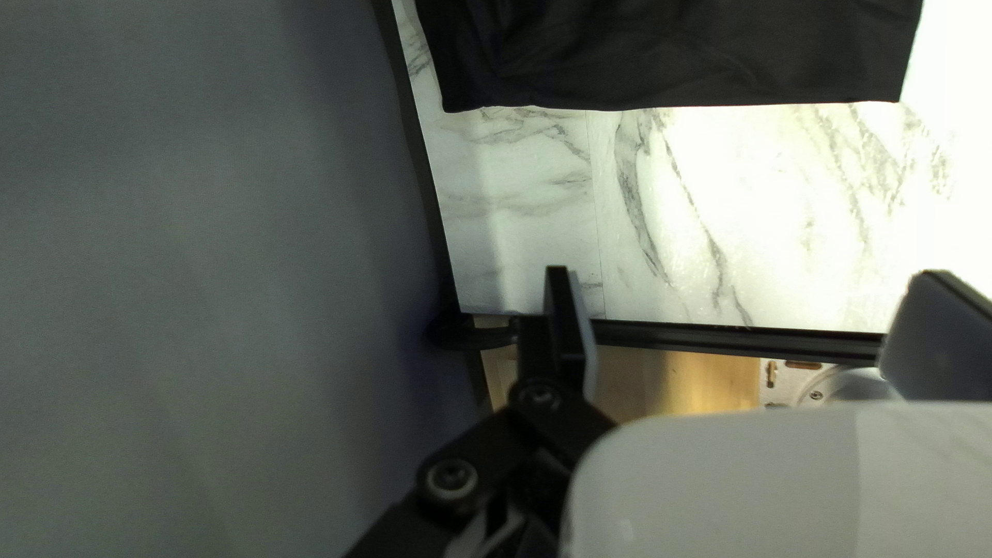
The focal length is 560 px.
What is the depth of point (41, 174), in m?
0.275
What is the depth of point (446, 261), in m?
0.579
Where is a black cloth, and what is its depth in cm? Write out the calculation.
Position in the image: (597, 55)
Edge pixels: (432, 56), (908, 56)
Size in the image = 908 - 432 = 476 px
Real size ~ 34.0 cm
Depth = focal length * real size / size in the image = 560 * 34.0 / 476 = 40.0 cm
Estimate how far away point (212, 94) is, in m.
0.352
